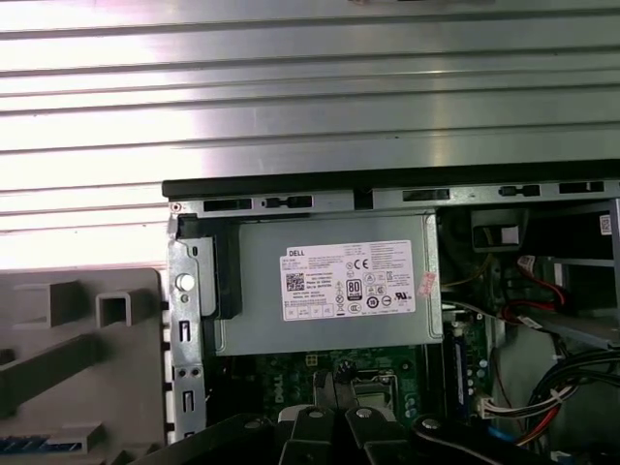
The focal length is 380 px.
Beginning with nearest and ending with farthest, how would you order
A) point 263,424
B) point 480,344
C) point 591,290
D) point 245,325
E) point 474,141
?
point 263,424 → point 245,325 → point 591,290 → point 480,344 → point 474,141

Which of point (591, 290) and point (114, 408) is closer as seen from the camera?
point (591, 290)

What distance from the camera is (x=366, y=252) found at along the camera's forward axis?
0.734 feet

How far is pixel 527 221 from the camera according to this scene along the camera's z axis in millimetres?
230

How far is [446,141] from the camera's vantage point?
38.8 centimetres

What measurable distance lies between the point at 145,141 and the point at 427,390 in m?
0.366

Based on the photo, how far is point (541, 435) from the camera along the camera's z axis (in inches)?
12.36

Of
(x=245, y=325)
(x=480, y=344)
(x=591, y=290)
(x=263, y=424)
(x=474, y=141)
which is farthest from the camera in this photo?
(x=474, y=141)

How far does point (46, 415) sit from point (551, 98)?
1.947ft

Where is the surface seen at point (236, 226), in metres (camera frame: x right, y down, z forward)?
(-0.042, -0.006, 0.222)

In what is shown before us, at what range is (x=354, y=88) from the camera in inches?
15.26

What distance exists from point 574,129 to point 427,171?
0.926ft

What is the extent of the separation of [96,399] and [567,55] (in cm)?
58.6

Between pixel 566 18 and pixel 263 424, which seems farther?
pixel 566 18

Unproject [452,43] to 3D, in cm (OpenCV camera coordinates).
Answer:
(14.7, -19.9, 39.1)

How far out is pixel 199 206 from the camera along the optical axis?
0.213 metres

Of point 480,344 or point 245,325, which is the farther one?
point 480,344

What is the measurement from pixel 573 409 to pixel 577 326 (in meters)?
0.162

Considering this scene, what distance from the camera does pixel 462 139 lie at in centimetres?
38.9

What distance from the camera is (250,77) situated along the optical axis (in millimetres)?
385

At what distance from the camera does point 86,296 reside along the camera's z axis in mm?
370

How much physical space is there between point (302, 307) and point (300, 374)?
16.2 centimetres

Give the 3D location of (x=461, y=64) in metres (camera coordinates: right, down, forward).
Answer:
(0.156, -0.177, 0.391)
